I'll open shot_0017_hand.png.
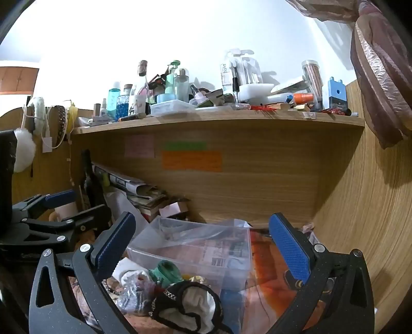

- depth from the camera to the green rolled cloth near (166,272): 225 mm
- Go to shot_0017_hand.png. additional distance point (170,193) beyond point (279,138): 135 mm
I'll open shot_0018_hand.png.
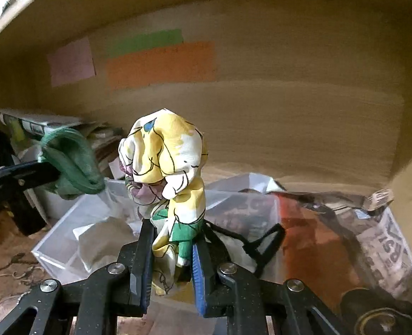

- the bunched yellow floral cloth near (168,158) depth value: 96 mm
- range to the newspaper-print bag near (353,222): 305 mm
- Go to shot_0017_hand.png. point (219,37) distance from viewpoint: 418 mm
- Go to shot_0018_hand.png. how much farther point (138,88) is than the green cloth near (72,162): 216 mm
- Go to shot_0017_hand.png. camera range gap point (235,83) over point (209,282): 114 mm
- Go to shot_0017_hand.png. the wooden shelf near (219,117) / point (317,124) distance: 198 mm
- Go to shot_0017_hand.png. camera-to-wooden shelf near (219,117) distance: 247 mm
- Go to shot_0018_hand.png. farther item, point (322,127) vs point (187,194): Point (322,127)
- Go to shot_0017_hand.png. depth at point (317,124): 242 mm
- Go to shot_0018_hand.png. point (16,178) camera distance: 108 mm
